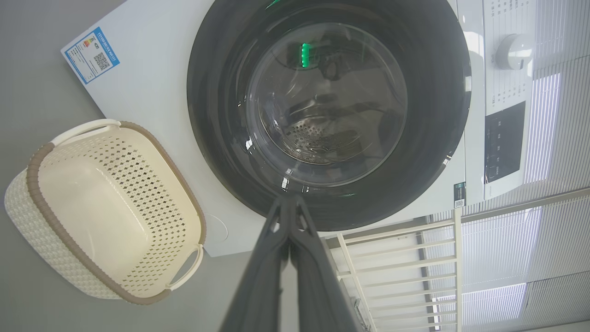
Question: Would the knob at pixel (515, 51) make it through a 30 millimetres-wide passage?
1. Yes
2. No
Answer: 2

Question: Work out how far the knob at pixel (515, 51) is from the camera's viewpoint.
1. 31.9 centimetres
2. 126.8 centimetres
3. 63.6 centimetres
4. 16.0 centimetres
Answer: 1

